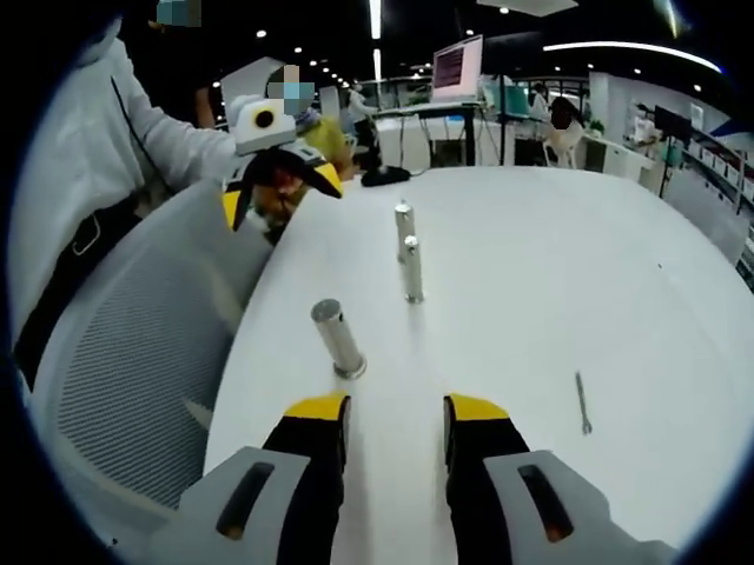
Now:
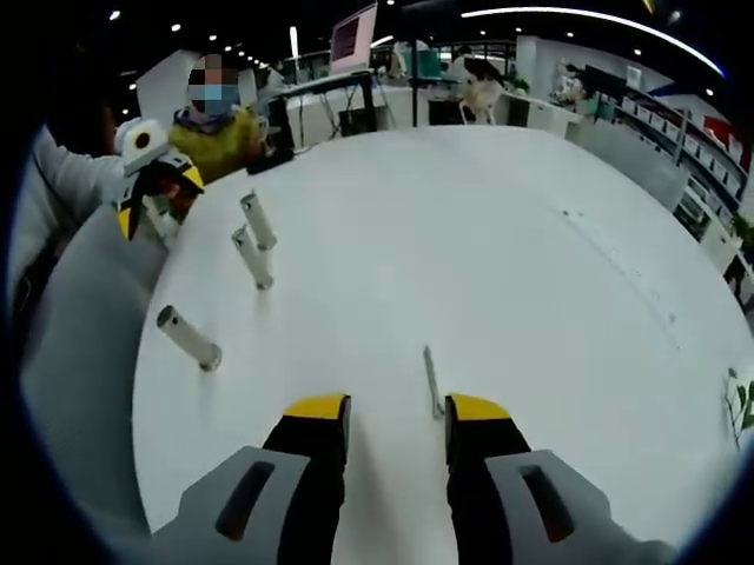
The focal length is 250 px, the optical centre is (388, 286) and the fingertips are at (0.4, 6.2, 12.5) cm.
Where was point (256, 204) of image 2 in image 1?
[411, 216]
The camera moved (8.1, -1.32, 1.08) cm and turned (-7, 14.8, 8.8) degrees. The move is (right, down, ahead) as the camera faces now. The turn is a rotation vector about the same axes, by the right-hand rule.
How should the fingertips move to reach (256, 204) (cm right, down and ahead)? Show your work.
In image 1: (411, 216)
Lens distortion: too large to triangulate
Depth ≈ 21.9 cm
Right of the camera ≈ -13.5 cm
Down from the camera ≈ -8.4 cm
From the fingertips = (right, down, depth) - fingertips = (-13.5, -8.4, 21.9) - (0.4, 6.2, 12.5) = (-13.9, -14.6, 9.4) cm
If I closed now, would that point be between the fingertips? no
